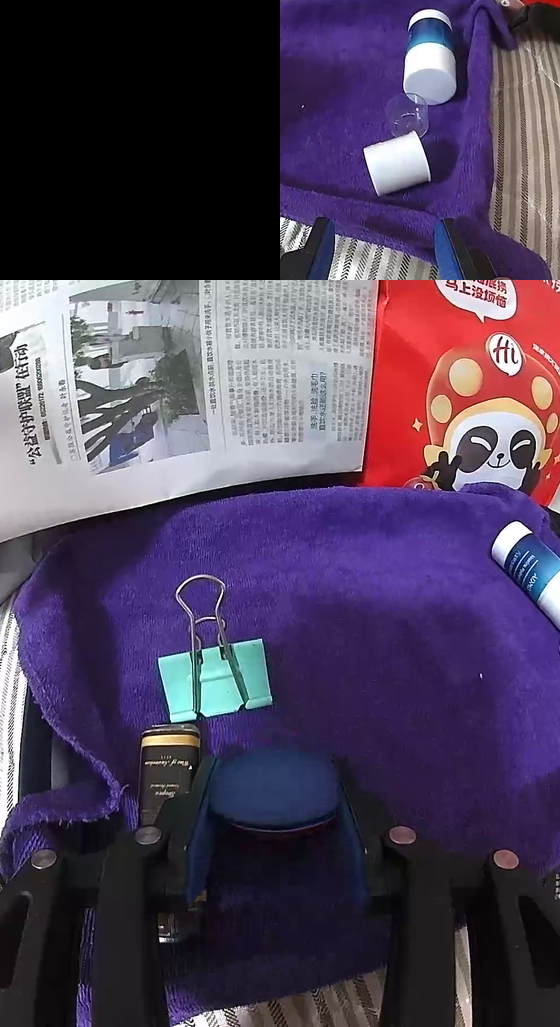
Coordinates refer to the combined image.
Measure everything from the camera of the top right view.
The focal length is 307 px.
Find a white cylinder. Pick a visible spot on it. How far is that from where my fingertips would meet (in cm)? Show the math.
Where the fingertips would meet: at (386, 232), depth ≈ 12.9 cm
White cylinder: at (397, 162), depth ≈ 16.1 cm
Ahead = object depth - fingertip depth = 16.1 - 12.9 = 3.2 cm
Right of the fingertips ≈ 0.6 cm
Down from the fingertips ≈ -2.9 cm
Distance = √(ahead² + right² + down²) = √(3.2² + 0.6² + (-2.9)²) = 4.4 cm
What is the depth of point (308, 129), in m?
0.220
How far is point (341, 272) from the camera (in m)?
0.161
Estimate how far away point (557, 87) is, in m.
0.212
